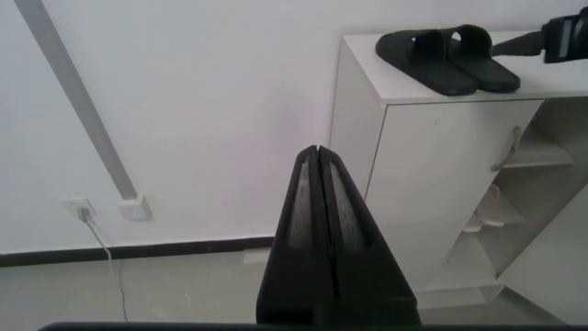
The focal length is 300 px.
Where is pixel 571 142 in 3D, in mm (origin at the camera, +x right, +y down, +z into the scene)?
(499, -50, 517)

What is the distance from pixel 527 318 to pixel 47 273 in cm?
130.3

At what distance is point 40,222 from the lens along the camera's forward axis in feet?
2.333

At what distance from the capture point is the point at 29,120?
0.543m

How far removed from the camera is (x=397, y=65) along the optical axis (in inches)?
15.37

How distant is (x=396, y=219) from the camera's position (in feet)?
1.603

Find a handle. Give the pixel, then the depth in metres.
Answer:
(512,147), 0.403 metres

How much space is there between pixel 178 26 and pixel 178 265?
24.43 inches

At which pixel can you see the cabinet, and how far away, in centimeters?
(441, 165), 41.4 centimeters

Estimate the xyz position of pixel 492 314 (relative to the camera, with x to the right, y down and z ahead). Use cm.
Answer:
(55.3, 39.3, 80.0)

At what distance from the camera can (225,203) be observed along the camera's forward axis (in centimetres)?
73.7

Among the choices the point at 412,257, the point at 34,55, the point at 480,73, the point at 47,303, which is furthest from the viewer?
the point at 47,303

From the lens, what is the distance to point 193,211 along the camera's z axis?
742 millimetres

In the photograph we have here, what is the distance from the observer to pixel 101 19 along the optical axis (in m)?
0.452

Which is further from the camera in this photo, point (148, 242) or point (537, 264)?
point (148, 242)

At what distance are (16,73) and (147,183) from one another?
0.958 feet

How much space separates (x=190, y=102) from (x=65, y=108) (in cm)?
22.1

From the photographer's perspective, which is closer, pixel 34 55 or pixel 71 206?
pixel 34 55

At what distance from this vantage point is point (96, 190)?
665 mm
